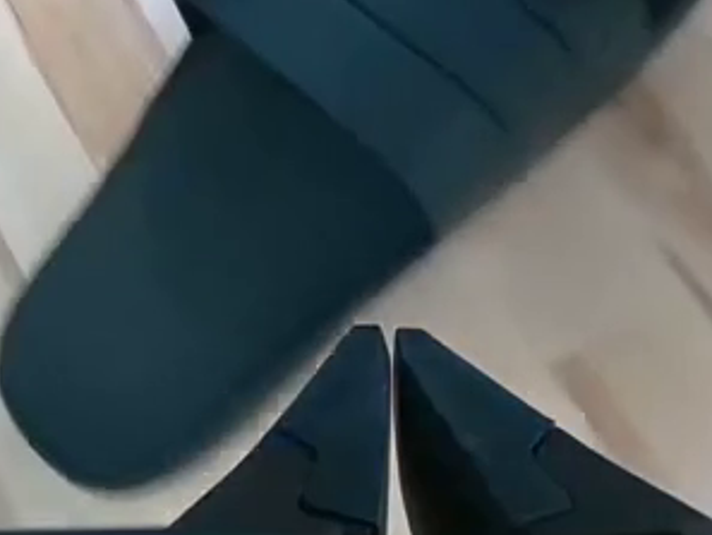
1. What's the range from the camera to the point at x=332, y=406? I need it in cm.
8.1
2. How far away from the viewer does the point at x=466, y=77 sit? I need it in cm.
17.0
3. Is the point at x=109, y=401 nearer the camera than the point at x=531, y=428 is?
no
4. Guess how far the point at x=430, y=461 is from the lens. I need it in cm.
8.5
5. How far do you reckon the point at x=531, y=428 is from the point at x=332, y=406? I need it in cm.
2.0
